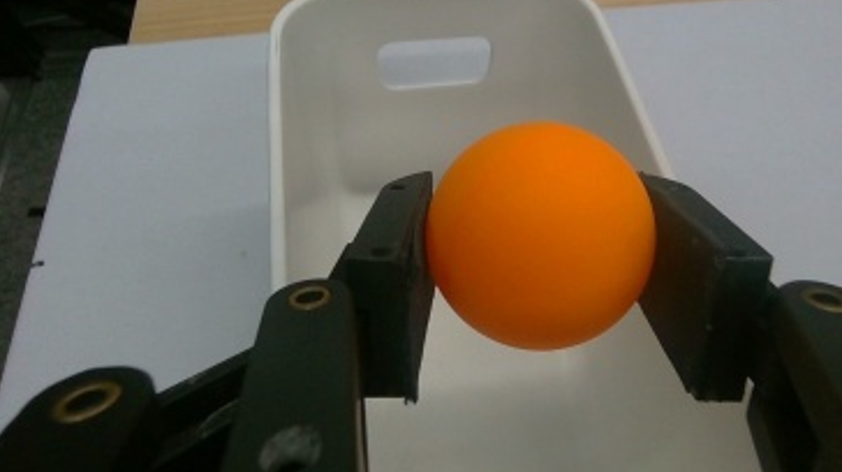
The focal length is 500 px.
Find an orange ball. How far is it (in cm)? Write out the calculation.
Pixel: (540, 218)
Edges: (426, 236), (653, 236)
Size in the image = 653 − 426 = 227 px
Actual size ≈ 4.0 cm
Distance from the camera = focal length × actual size ÷ size in the image = 500 × 4.0 ÷ 227 = 8.8 cm
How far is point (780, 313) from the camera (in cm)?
6.9
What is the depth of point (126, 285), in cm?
20.2
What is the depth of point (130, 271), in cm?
20.5
